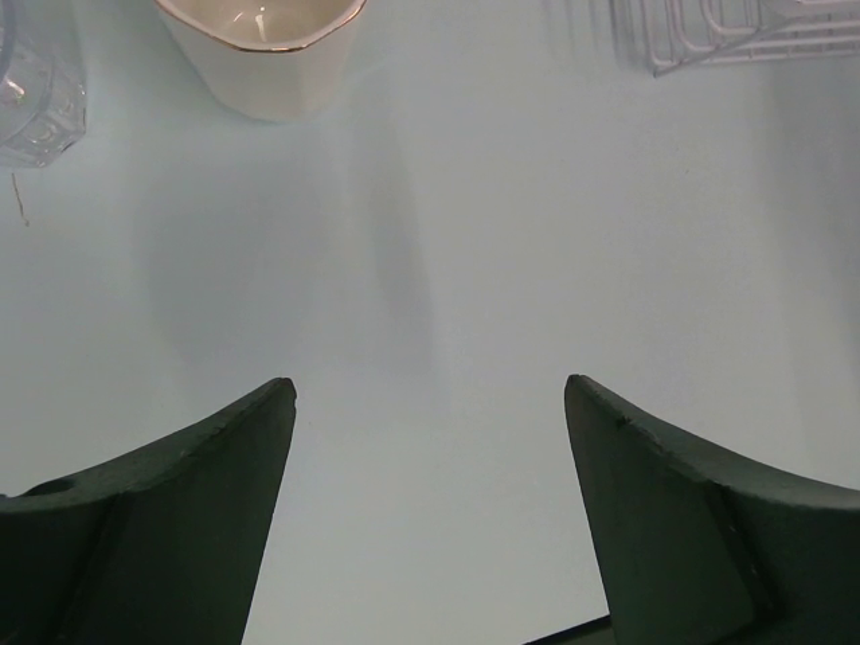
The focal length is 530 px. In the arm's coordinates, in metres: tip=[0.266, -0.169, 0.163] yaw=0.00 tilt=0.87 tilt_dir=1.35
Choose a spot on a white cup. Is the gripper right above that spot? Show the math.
White cup: at (270, 57)
Spot straight below the gripper: (365, 347)
Offset right in the image ~ -0.043 m
Offset up in the image ~ 0.107 m
Image right, in the arm's axes = (cos(yaw), sin(yaw)) = (cos(0.00), sin(0.00)) = (1.000, 0.000)
Image up, in the arm's axes = (-sin(yaw), cos(yaw)) = (0.000, 1.000)
Move = offset right * image right + offset up * image up = -0.043 * (1.000, 0.000) + 0.107 * (0.000, 1.000) = (-0.043, 0.107) m
Goal = tip + move = (0.266, -0.169) + (-0.043, 0.107) = (0.223, -0.062) m
Length of the move = sqrt((-0.043)**2 + 0.107**2) = 0.115 m
Lined up (within 0.02 m)? 0.115 >= 0.02, so no
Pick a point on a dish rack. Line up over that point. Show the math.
Dish rack: at (688, 32)
Spot straight below the gripper: (365, 347)
Offset right in the image ~ 0.210 m
Offset up in the image ~ 0.196 m
Image right, in the arm's axes = (cos(yaw), sin(yaw)) = (cos(0.00), sin(0.00)) = (1.000, 0.000)
Image up, in the arm's axes = (-sin(yaw), cos(yaw)) = (0.000, 1.000)
Move = offset right * image right + offset up * image up = 0.210 * (1.000, 0.000) + 0.196 * (0.000, 1.000) = (0.210, 0.196) m
Goal = tip + move = (0.266, -0.169) + (0.210, 0.196) = (0.476, 0.027) m
Length of the move = sqrt(0.210**2 + 0.196**2) = 0.287 m
Lined up before the move (within 0.02 m)? 0.287 >= 0.02, so no
